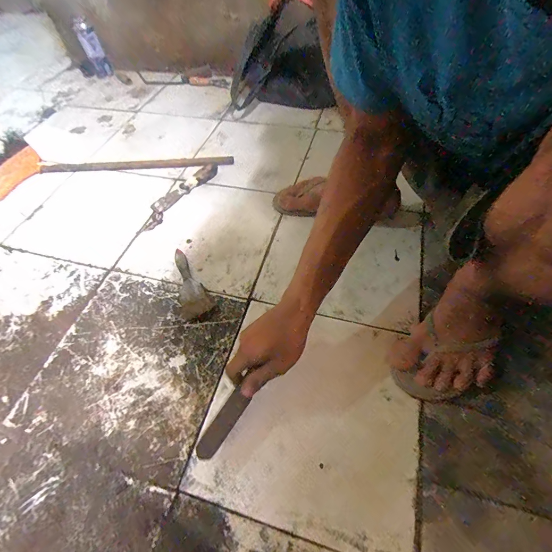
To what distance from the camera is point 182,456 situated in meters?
0.42

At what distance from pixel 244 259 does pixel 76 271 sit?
34.6 cm

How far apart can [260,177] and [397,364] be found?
539 millimetres

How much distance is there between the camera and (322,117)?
92.9cm

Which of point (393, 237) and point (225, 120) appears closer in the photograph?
point (393, 237)

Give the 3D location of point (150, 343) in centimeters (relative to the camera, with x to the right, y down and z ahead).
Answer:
(-21.5, 11.6, 52.7)

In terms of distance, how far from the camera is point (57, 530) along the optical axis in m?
0.39

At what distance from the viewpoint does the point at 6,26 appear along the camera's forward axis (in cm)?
137.7

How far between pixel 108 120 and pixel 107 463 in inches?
39.74

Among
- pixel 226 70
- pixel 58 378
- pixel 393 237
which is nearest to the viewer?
pixel 58 378

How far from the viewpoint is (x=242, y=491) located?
1.307 ft

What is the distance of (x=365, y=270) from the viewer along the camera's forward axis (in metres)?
0.60

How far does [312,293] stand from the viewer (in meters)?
0.41

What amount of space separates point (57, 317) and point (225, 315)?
319mm

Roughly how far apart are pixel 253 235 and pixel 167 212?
220mm

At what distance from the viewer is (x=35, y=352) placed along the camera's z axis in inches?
21.12

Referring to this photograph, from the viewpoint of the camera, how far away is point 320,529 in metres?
0.37

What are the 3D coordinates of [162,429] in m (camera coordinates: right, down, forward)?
(-0.165, 0.224, 0.447)

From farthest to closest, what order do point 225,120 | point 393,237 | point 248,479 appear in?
point 225,120
point 393,237
point 248,479

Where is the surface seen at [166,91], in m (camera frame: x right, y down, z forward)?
(-0.385, -0.649, 1.081)

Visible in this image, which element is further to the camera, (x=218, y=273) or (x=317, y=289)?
(x=218, y=273)

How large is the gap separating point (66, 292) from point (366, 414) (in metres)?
0.59

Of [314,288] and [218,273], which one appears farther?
[218,273]
